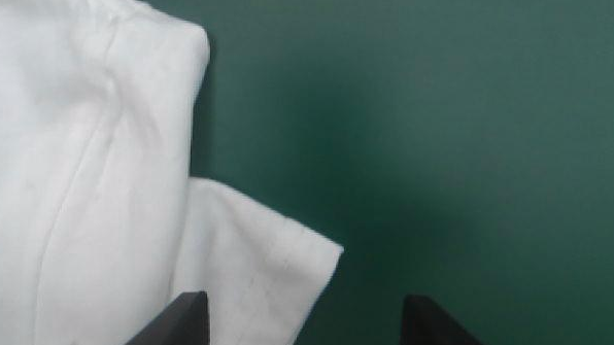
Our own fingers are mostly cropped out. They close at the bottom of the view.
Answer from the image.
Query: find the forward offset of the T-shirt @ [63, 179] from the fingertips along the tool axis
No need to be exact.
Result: 6 cm
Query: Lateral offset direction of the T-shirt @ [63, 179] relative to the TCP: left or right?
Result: left
